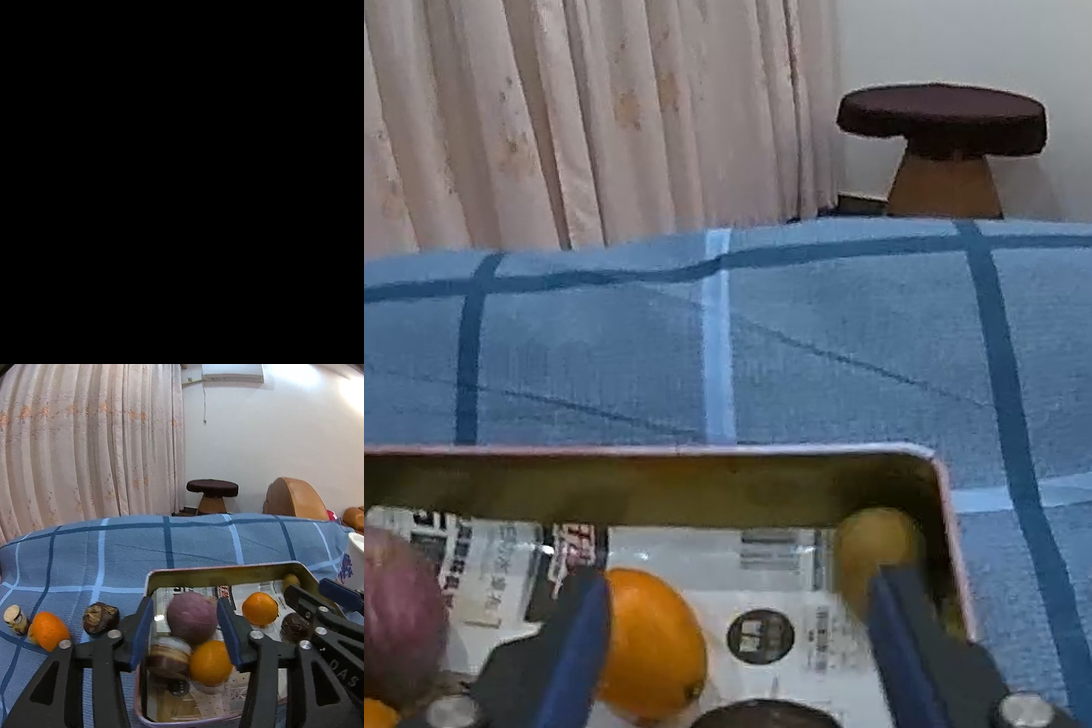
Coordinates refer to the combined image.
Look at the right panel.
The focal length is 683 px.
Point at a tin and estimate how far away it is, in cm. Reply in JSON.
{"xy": [631, 471], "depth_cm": 19.5}
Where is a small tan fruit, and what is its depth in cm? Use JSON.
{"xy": [876, 541], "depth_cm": 17.3}
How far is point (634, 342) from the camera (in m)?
0.258
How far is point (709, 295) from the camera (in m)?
0.259
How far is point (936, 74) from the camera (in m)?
2.113
